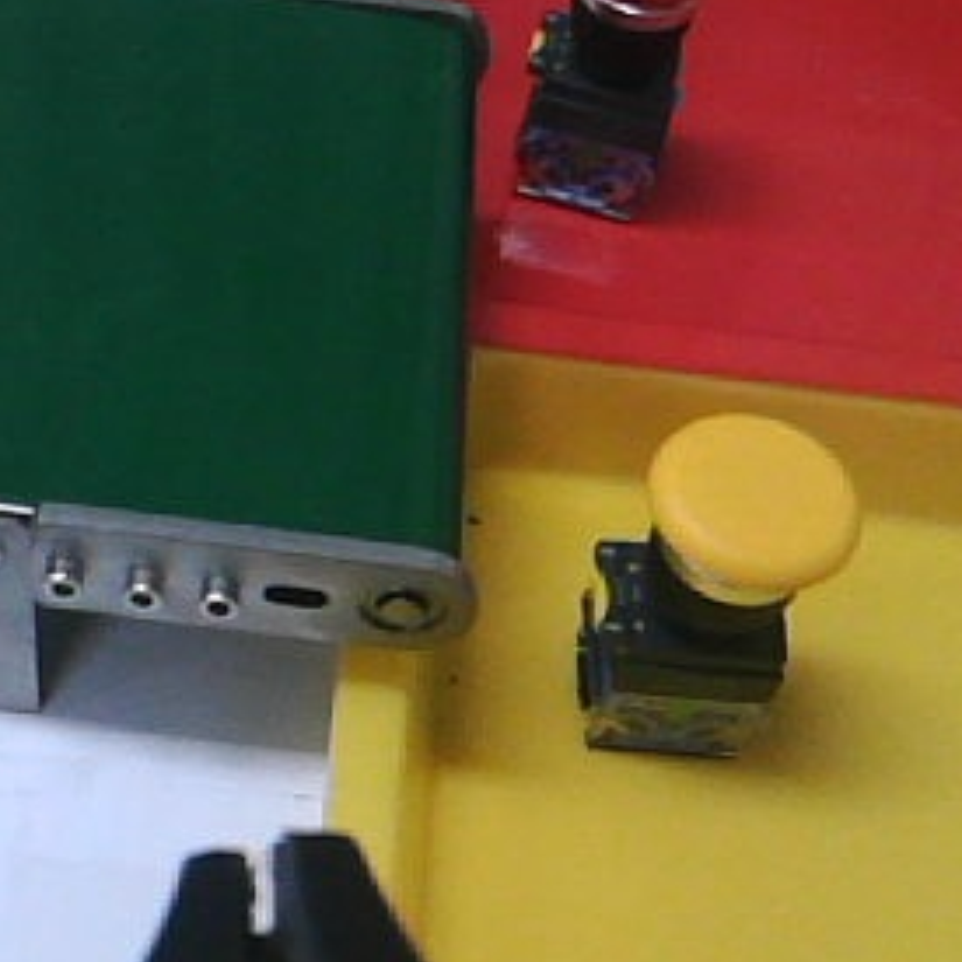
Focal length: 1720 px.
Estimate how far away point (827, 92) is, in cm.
49.3
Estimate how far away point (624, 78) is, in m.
0.424
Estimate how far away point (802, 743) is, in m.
0.368
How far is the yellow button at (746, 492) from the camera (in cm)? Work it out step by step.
True span ~ 3.7 cm
Opposite edges: (710, 419), (796, 591)
Apparent span = sqrt((796 - 710)**2 + (591 - 419)**2) = 192 px
Distance from the camera = focal length * true span / apparent span = 1720 * 3.7 / 192 = 33.1 cm
